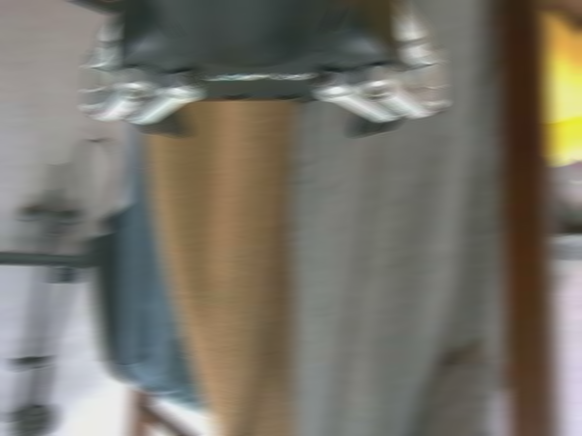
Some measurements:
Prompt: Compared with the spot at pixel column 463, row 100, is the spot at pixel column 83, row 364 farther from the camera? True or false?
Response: True.

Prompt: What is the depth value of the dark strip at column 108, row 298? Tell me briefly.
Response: Estimated at 469 mm.

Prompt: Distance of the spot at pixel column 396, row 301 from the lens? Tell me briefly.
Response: Somewhere near 280 mm.

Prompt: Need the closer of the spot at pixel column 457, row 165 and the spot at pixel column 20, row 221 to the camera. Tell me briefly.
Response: That would be the spot at pixel column 457, row 165.

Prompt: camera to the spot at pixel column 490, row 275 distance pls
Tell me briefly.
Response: It's 330 mm away.

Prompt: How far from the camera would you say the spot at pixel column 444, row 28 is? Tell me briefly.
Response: The spot at pixel column 444, row 28 sits about 290 mm away.

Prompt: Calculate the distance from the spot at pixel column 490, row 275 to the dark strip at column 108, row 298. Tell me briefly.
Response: Around 449 mm.

